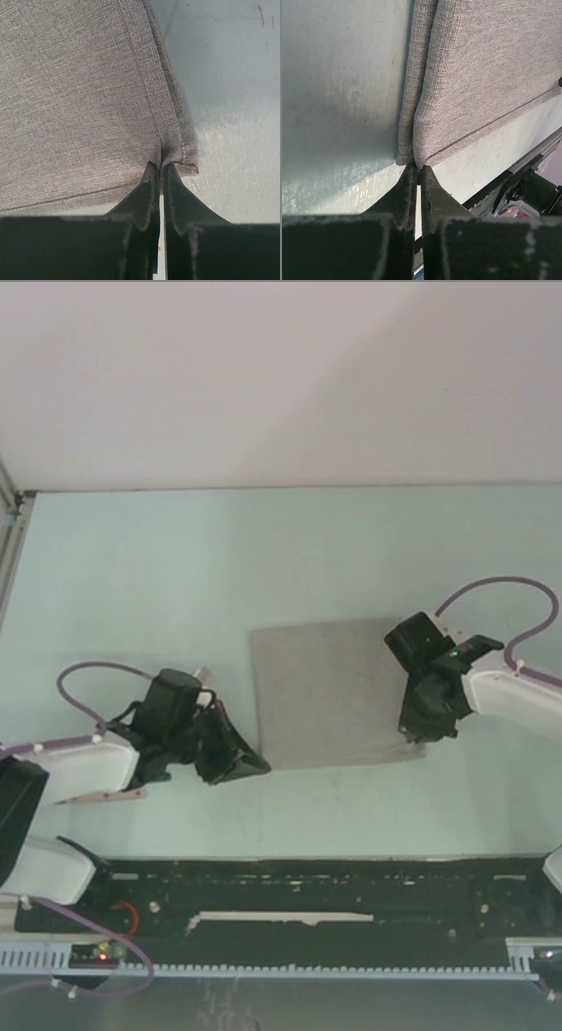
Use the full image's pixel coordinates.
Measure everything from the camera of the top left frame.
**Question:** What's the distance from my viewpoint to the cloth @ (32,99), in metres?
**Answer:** 0.16

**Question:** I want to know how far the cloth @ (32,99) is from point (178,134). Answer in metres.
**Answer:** 0.09

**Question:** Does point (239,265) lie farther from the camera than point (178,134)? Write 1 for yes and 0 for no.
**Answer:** 0

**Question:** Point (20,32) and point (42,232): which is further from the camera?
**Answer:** point (20,32)

